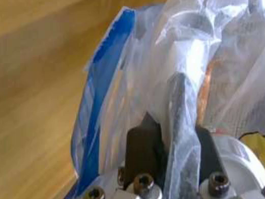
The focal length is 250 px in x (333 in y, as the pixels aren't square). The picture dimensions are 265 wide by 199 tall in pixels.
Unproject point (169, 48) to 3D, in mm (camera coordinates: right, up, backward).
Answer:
(20, 21, -140)

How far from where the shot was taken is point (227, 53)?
0.205 meters

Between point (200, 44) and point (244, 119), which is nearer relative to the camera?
point (200, 44)

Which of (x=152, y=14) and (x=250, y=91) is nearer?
(x=152, y=14)

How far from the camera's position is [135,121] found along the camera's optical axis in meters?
0.150

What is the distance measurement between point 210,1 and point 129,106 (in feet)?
0.240

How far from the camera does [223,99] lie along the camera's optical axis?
0.743ft

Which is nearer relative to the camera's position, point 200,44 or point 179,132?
point 179,132

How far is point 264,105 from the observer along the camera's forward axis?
0.233 metres

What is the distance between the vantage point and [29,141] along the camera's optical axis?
457 millimetres

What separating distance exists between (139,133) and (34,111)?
1.352ft

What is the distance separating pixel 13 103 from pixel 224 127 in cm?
40.2

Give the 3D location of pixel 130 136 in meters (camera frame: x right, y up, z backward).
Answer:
(-0.001, -0.014, -0.126)

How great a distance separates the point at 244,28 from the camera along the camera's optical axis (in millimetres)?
195

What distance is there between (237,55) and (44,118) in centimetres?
38.8

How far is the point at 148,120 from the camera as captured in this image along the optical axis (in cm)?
13.6

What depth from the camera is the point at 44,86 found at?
52.6 cm
